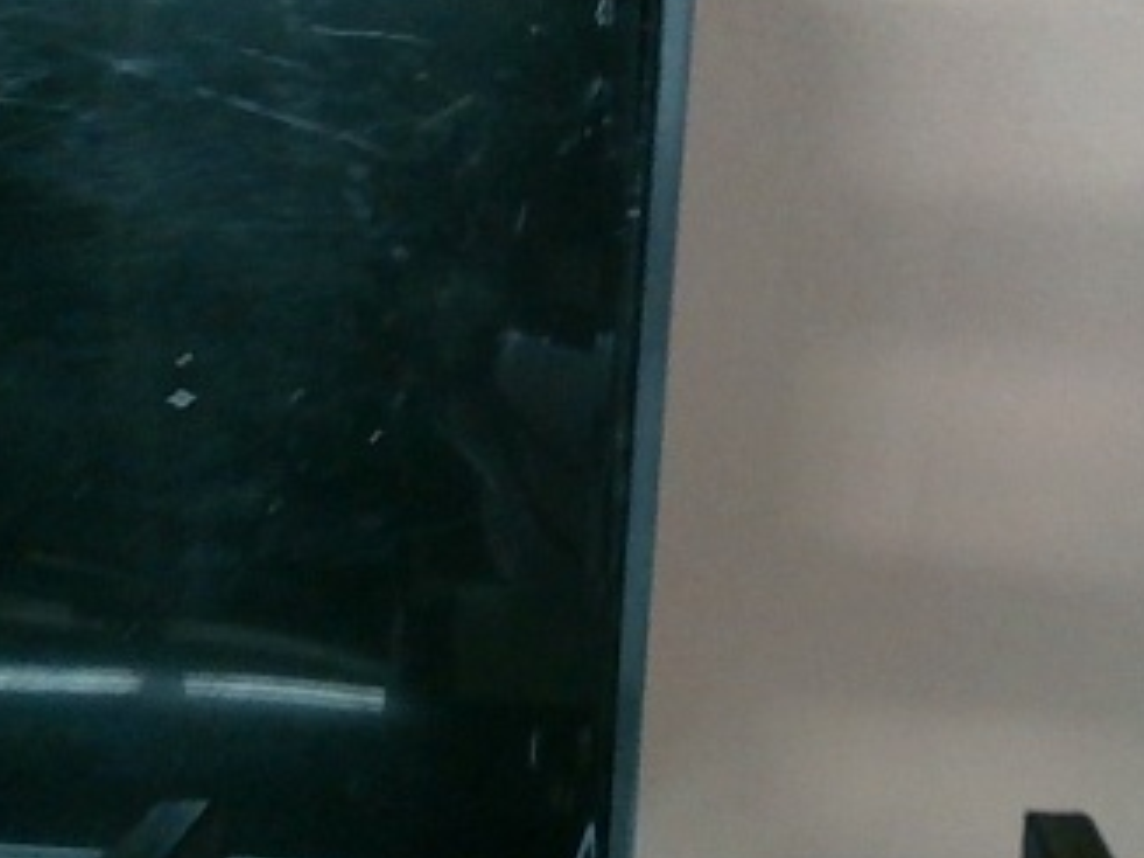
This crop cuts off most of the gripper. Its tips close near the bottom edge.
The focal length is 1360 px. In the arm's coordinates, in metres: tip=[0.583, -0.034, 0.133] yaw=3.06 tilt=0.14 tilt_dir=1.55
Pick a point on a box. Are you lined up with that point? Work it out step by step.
Box: at (138, 208)
Spot straight below the gripper: (643, 758)
Error right in the picture ≈ -0.104 m
Error up in the picture ≈ 0.060 m
Picture right, in the arm's axes = (cos(yaw), sin(yaw)) = (cos(3.06), sin(3.06)) = (-0.997, 0.082)
Picture up, in the arm's axes = (-sin(yaw), cos(yaw)) = (-0.082, -0.997)
Move = error right * picture right + error up * picture up = -0.104 * (-0.997, 0.082) + 0.060 * (-0.082, -0.997) = (0.099, -0.068) m
Goal = tip + move = (0.583, -0.034) + (0.099, -0.068) = (0.682, -0.102) m
Distance to move = sqrt(0.099^2 + (-0.068)^2) = 0.120 m
Lined up (within 0.02 m)? 0.120 >= 0.02, so no
